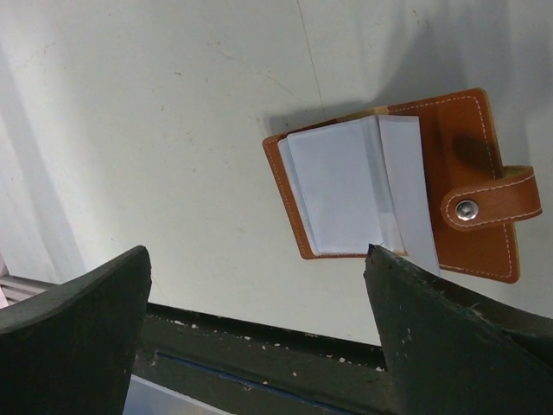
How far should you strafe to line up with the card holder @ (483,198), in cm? Centering the tool tip on the card holder @ (483,198) calls for a sideways translation of 10.2 centimetres to the right.
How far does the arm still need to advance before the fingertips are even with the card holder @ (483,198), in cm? The gripper's remaining advance to be level with the card holder @ (483,198) is 2.8 centimetres.
